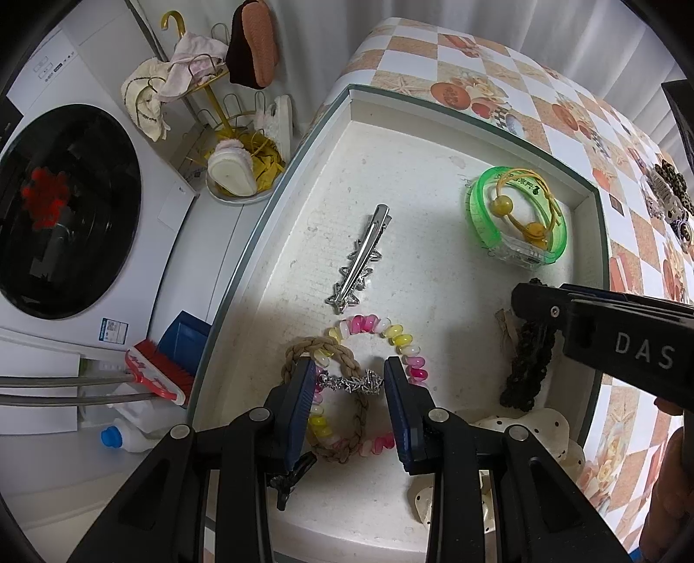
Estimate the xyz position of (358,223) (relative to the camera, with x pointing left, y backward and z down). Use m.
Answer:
(-0.005, -0.158, -0.044)

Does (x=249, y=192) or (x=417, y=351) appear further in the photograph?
(x=249, y=192)

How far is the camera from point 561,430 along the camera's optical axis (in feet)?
0.28

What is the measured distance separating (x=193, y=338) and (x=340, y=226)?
2.473 feet

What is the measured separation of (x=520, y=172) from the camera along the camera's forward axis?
0.15 metres

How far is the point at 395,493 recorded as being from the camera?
12.1cm

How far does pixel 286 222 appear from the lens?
0.15 m

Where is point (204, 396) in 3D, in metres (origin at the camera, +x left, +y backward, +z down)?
(0.073, -0.114, 0.051)

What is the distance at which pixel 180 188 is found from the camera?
28.24 inches

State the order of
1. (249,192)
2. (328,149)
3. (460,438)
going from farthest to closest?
(249,192) → (328,149) → (460,438)

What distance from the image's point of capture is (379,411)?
0.13m

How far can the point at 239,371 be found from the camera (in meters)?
0.14

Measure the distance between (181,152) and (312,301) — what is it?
1.17 metres

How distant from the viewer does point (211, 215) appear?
821mm

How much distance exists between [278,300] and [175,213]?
2.776ft

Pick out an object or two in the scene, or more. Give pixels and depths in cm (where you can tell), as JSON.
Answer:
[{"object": "small silver star clip", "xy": [351, 384], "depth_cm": 13.0}, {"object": "white tray", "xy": [391, 173], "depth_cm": 16.7}, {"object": "rack", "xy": [208, 86], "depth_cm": 48.5}, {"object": "pink-yellow bead bracelet", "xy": [391, 333]}, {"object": "washing machine", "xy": [57, 208]}]

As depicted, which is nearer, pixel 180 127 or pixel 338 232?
pixel 338 232

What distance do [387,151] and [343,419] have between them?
177 mm
